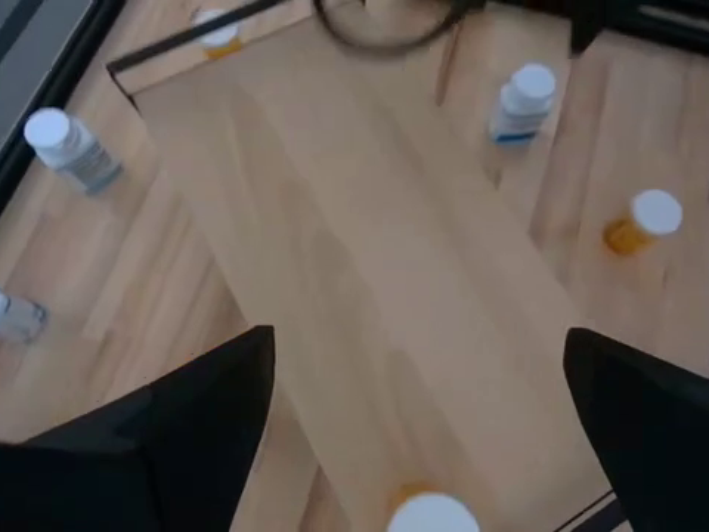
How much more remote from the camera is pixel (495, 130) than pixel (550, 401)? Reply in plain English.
How much farther pixel (495, 130) is than pixel (550, 401) from the camera: 21.0 centimeters.
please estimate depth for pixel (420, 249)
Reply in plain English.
The estimated depth of pixel (420, 249) from the camera is 32.8 centimeters.
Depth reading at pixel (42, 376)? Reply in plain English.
The camera is separated from pixel (42, 376) by 45.6 centimeters.
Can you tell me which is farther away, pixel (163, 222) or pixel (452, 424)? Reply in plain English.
Depth comparison of pixel (163, 222) and pixel (452, 424): the farther is pixel (163, 222).
